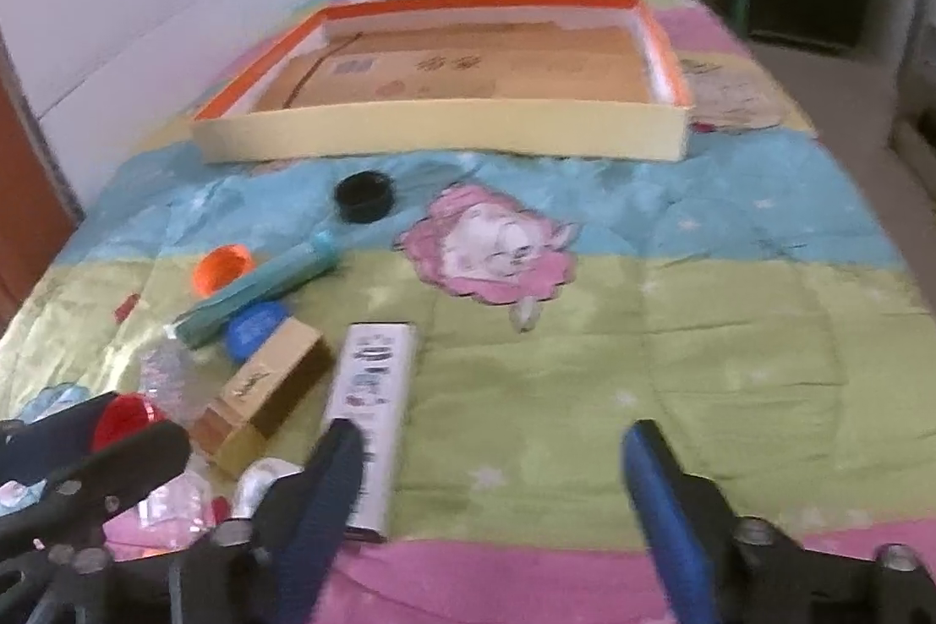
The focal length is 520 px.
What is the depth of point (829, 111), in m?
1.384
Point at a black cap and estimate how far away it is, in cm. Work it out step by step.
Location: (364, 196)
Opposite edges: (337, 207), (392, 187)
Size in the image = √((392 - 337)² + (207 - 187)²) = 59 px
Actual size ≈ 2.8 cm
Distance from the camera = focal length · actual size / size in the image = 520 · 2.8 / 59 = 24.7 cm
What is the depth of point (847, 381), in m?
0.167
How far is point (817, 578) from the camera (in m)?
0.063
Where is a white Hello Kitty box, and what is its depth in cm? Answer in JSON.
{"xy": [538, 73], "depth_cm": 33.7}
